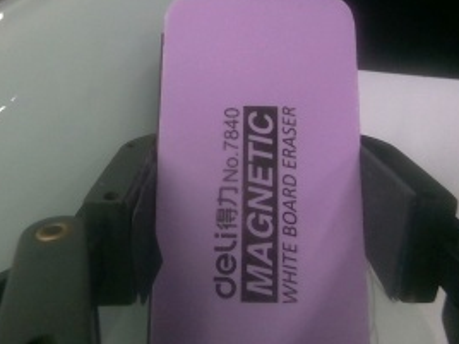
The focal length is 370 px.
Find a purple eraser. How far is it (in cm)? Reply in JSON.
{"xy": [261, 281], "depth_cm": 7.9}
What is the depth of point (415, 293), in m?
0.07
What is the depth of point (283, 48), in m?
0.08
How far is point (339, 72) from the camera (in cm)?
8.3
